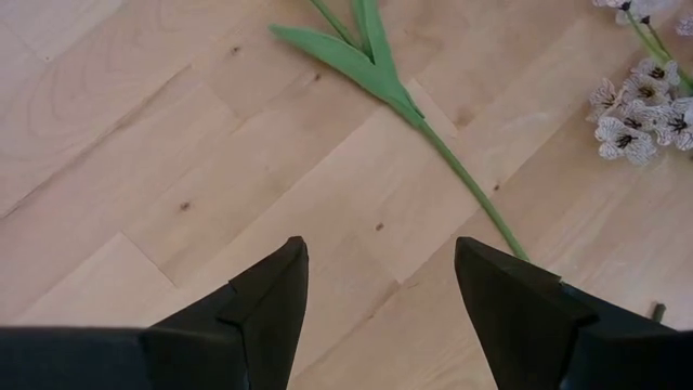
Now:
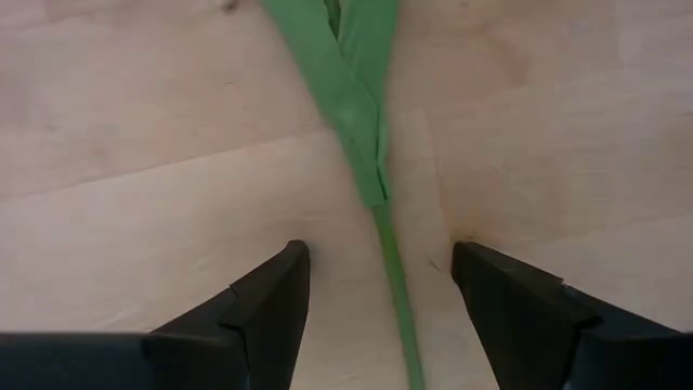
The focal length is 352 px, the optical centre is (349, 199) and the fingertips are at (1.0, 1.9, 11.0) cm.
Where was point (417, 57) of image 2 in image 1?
[400, 60]
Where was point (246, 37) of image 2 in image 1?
[330, 87]
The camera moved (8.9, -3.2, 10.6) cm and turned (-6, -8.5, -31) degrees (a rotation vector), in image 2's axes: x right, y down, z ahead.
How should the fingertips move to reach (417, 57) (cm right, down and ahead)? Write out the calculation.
In image 1: (400, 60)
Lens distortion: small
Corrected for the turn = (400, 60) rotated by (6, 8.5, 31) degrees = (538, 75)
Parallax in x = 538 - 417 = 121 px
Pixels from centre = 538 - 349 = 189 px
Depth = (focal length * move right - pixels from centre * move ahead) / parallax = (352 * 8.9 - 189 * 10.6) / 121 = (3132.8 - 2003.4) / 121 = 1129.4 / 121 = 9.3 cm
Right of the camera = (x - centre x) * depth / focal length = (417 - 349) * 9.3 / 352 = 1.8 cm
Down from the camera = (y - centre y) * depth / focal length = (57 - 199) * 9.3 / 352 = -3.8 cm
Offset = (right, down, depth) - fingertips = (1.8, -3.8, 9.3) - (1.0, 1.9, 11.0) = (0.8, -5.7, -1.7) cm
Between the fingers? no
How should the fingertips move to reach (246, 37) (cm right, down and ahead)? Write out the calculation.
In image 1: (330, 87)
Lens distortion: small
Corrected for the turn = (330, 87) rotated by (6, 8.5, 31) degrees = (454, 65)
Parallax in x = 454 - 246 = 208 px
Pixels from centre = 454 - 349 = 105 px
Depth = (focal length * move right - pixels from centre * move ahead) / parallax = (352 * 8.9 - 105 * 10.6) / 208 = (3132.8 - 1113) / 208 = 2019.8 / 208 = 9.7 cm
Right of the camera = (x - centre x) * depth / focal length = (246 - 349) * 9.7 / 352 = -2.8 cm
Down from the camera = (y - centre y) * depth / focal length = (37 - 199) * 9.7 / 352 = -4.5 cm
Offset = (right, down, depth) - fingertips = (-2.8, -4.5, 9.7) - (1.0, 1.9, 11.0) = (-3.8, -6.4, -1.3) cm
Between the fingers? no
